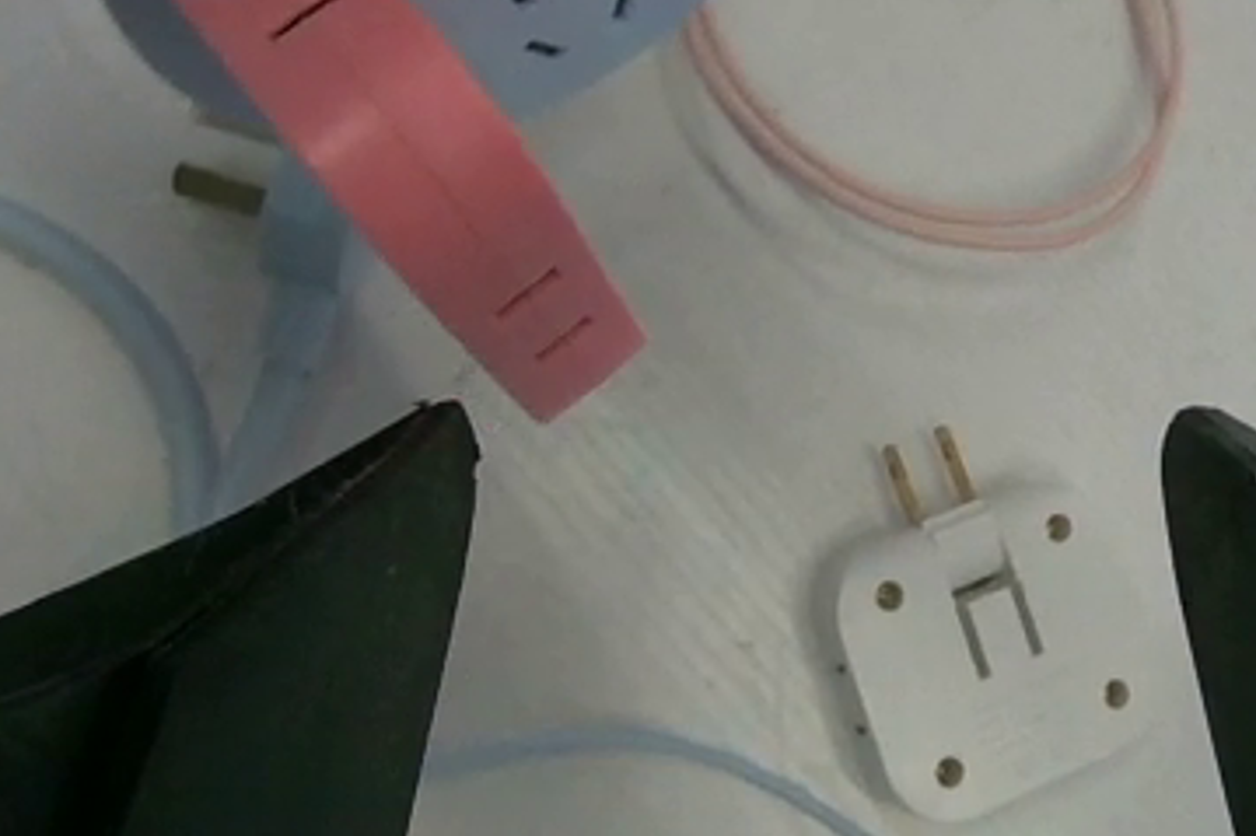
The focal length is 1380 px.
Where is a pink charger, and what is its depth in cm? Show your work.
Pixel: (355, 78)
Endpoints: (320, 174), (460, 58)
Apparent size = sqrt((460 - 320)**2 + (174 - 58)**2) = 182 px
Real size ~ 1.7 cm
Depth = focal length * real size / apparent size = 1380 * 1.7 / 182 = 12.9 cm
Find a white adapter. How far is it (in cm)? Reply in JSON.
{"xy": [984, 620], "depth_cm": 27.6}
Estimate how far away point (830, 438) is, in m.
0.289
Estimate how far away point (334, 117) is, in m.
0.125
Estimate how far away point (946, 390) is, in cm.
29.9
